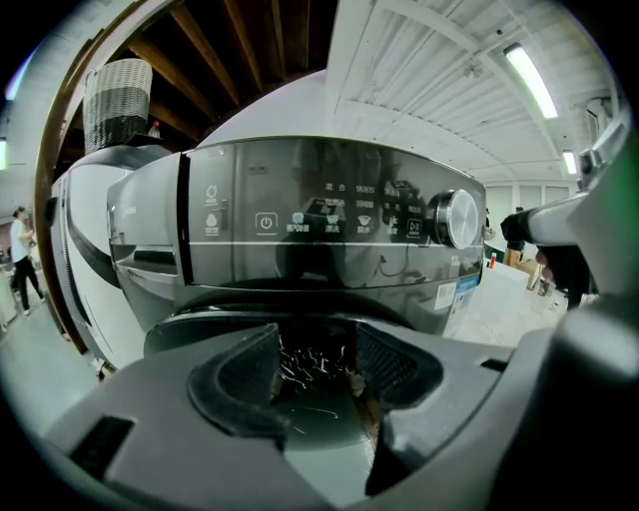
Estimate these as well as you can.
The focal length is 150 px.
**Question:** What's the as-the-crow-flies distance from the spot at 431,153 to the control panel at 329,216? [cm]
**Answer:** around 483.7 centimetres

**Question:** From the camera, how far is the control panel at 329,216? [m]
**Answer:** around 0.126 metres

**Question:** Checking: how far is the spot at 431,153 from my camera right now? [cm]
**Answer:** around 294.9 centimetres

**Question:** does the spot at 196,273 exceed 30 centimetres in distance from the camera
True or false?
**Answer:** false

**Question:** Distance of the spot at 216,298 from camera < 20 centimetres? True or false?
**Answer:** true

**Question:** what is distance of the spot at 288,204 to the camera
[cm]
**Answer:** around 12.0 centimetres

